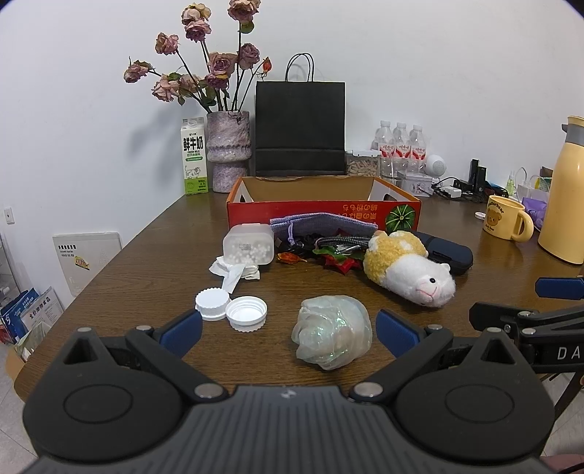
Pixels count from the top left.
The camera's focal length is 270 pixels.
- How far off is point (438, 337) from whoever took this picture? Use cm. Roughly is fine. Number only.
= 8
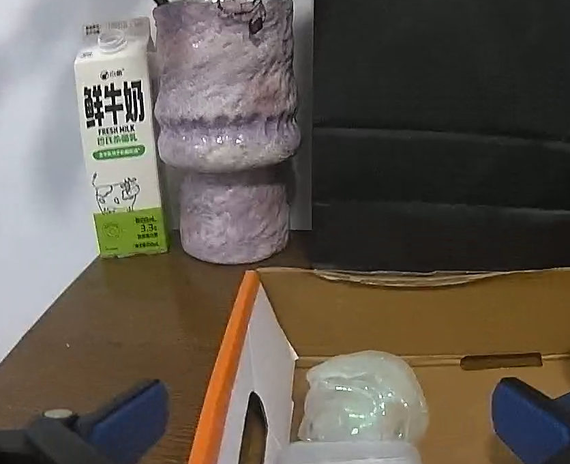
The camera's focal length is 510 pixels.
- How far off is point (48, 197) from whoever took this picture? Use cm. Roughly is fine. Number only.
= 61
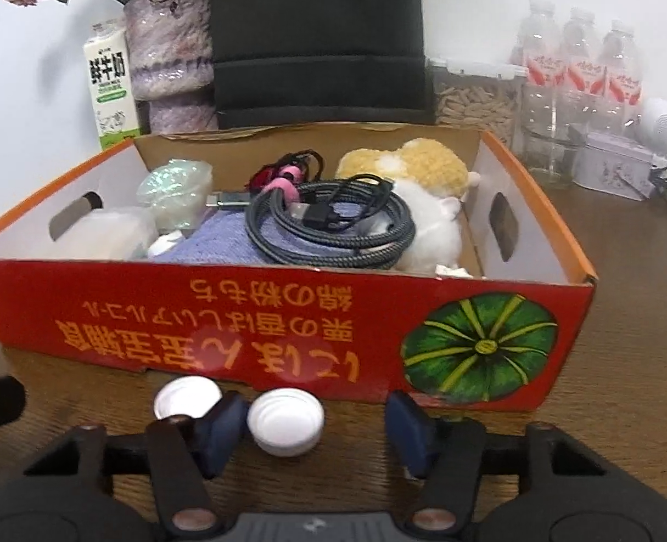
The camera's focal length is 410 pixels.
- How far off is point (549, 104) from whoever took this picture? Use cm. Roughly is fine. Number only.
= 40
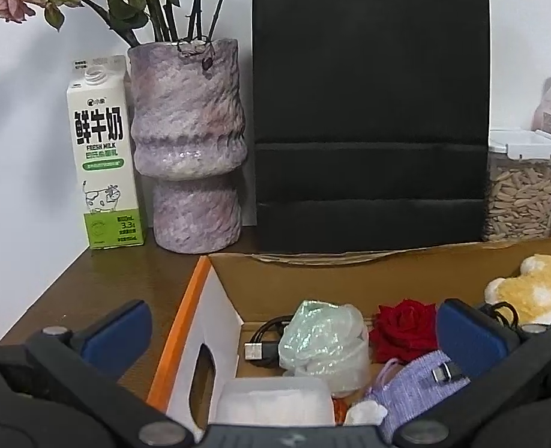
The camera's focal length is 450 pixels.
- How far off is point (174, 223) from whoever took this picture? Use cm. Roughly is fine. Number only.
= 51
